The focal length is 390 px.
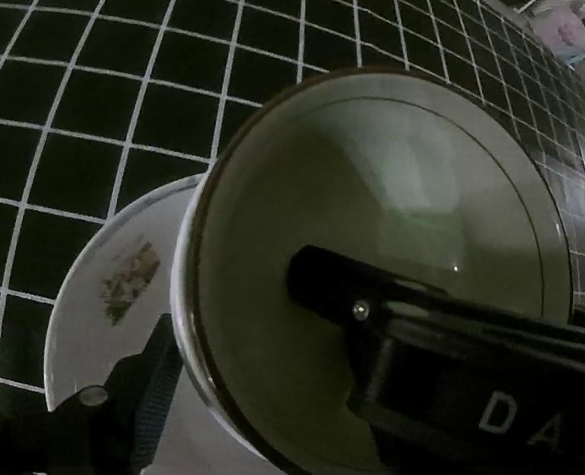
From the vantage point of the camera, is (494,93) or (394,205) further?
(494,93)

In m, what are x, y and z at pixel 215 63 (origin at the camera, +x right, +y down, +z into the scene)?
(-0.043, -0.098, 0.202)

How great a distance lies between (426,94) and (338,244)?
2.22 inches

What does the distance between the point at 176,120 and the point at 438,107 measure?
5.03 inches

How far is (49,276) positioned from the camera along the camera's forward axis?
14.3 cm

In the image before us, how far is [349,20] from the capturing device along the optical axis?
0.844ft

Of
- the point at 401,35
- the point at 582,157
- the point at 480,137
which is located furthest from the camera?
the point at 582,157

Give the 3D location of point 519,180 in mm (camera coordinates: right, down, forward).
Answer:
(79, -18, 119)

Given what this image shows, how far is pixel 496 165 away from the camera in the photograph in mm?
121

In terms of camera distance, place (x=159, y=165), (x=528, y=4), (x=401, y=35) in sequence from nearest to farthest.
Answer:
(x=159, y=165), (x=401, y=35), (x=528, y=4)

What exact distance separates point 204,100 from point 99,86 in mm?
56

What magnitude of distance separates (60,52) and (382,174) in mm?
178

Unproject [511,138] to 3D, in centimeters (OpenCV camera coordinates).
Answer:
(7.5, -3.2, 11.4)

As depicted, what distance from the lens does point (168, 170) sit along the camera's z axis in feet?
0.579

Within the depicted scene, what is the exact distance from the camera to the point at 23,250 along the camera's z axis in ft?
0.460

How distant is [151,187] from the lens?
171 mm

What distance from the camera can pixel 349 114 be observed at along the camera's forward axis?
0.112 meters

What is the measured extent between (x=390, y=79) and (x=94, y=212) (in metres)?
0.133

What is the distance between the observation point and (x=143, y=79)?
0.182m

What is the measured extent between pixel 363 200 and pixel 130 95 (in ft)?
0.431

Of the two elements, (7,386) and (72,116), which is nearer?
(7,386)

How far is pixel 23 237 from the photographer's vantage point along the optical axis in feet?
0.464
